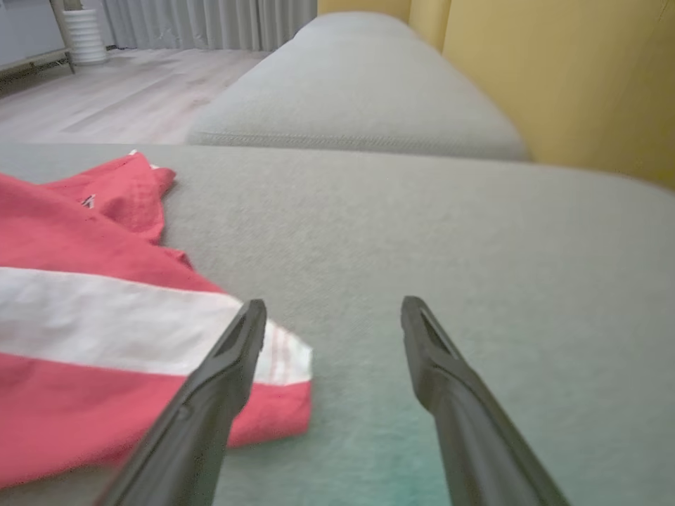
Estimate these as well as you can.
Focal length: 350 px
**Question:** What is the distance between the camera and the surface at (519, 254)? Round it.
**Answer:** roughly 22 cm

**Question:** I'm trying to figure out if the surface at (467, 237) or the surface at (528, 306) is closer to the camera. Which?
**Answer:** the surface at (528, 306)

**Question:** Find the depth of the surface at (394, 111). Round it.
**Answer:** roughly 56 cm

